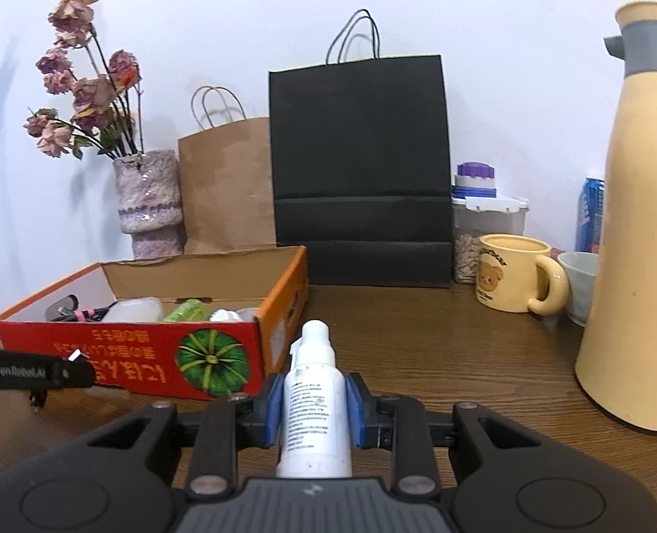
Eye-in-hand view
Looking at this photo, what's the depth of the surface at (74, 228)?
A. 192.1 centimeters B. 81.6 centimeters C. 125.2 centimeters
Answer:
B
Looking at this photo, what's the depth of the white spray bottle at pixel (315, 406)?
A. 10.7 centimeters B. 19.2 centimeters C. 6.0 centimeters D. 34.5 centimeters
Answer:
A
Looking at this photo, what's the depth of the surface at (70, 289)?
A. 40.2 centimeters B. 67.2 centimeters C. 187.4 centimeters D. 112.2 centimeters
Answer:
A
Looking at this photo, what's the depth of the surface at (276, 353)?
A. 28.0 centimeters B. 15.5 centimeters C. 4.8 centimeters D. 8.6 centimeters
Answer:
A
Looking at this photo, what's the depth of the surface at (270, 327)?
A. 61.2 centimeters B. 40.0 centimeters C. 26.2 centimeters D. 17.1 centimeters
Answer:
C
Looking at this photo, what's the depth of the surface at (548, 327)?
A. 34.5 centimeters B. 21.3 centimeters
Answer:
A
